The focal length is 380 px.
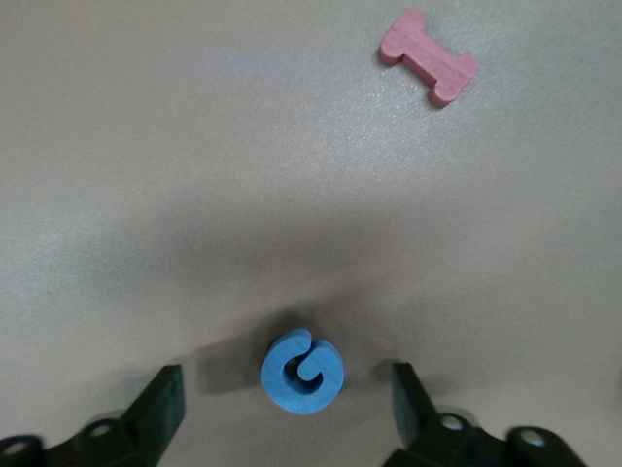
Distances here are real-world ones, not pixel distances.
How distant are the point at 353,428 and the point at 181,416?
0.07m

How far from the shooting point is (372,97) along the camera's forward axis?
0.449 feet

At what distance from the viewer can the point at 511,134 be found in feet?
0.45

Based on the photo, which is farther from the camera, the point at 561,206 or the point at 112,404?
the point at 112,404

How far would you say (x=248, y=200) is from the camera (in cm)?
14.5

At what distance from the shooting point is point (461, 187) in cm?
14.0

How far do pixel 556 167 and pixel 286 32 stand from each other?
0.361ft

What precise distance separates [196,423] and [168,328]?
4.4cm

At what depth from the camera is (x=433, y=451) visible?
9.3 centimetres

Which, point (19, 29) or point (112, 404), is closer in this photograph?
point (19, 29)

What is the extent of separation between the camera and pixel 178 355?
0.510 feet

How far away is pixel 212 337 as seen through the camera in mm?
154

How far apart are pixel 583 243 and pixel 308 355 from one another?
0.11 m

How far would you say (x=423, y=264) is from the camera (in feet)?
0.47

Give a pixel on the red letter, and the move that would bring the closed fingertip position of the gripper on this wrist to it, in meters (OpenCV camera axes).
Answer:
(430, 54), offset (0.051, -0.121, -0.036)

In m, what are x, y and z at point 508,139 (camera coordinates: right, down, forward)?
(0.071, -0.035, 0.136)

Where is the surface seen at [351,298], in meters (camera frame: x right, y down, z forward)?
(0.015, 0.025, 0.148)
